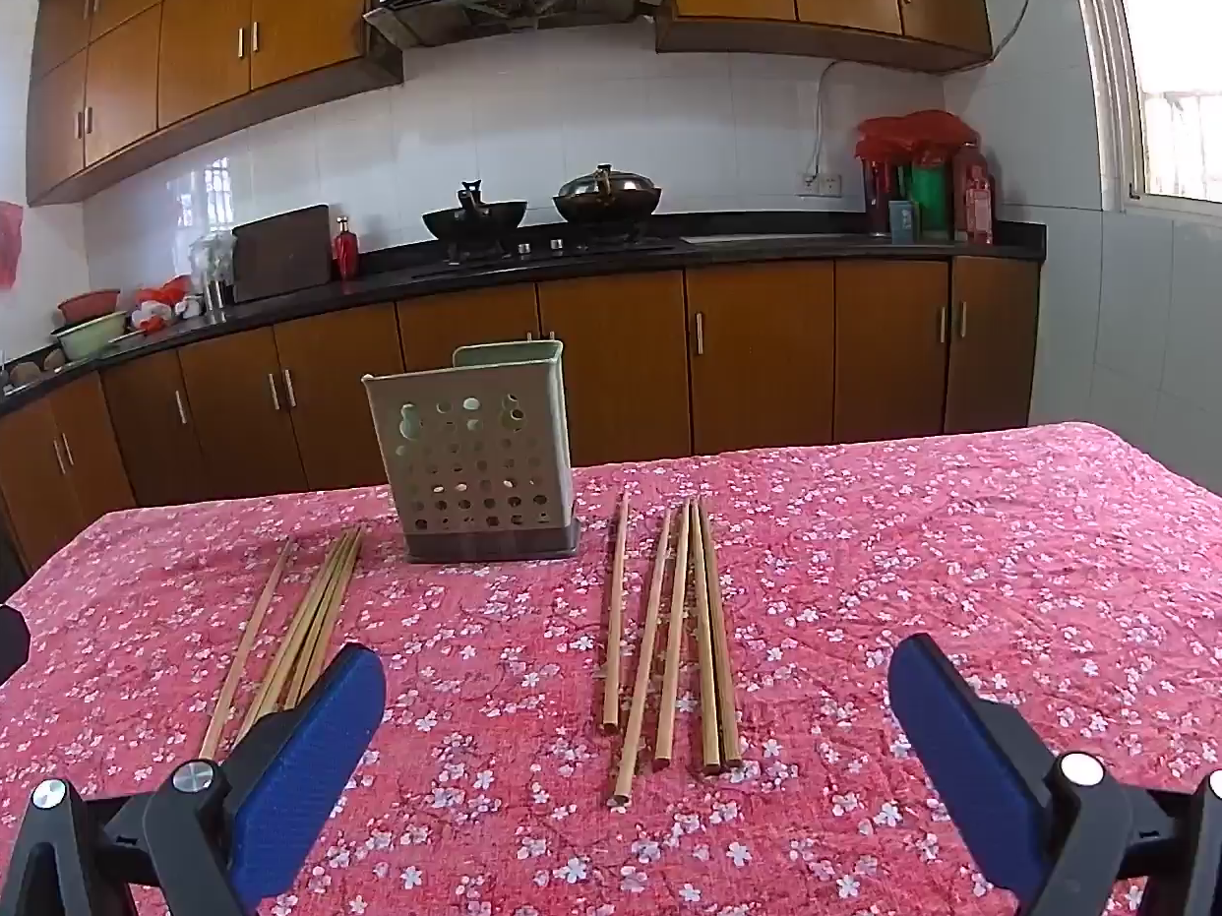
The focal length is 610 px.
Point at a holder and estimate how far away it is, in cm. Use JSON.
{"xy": [476, 460], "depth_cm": 38.9}
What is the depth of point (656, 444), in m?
1.645
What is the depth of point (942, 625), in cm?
31.0
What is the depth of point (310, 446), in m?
1.543
